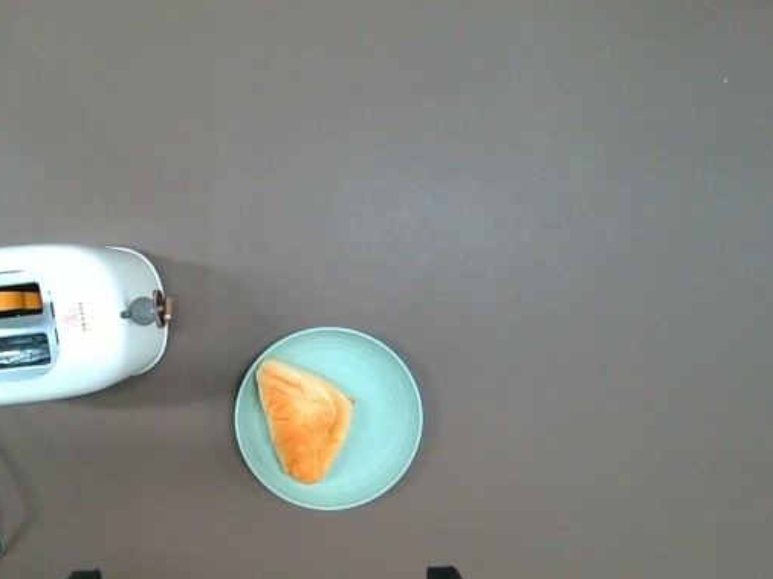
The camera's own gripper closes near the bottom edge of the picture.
Relative to the jaws, the side-to-side position of the triangular pastry is one centimetre to the right.
Compared with the jaws, the toaster is off to the left.
The approach-axis offset between the TCP and the triangular pastry is forty-four centimetres.
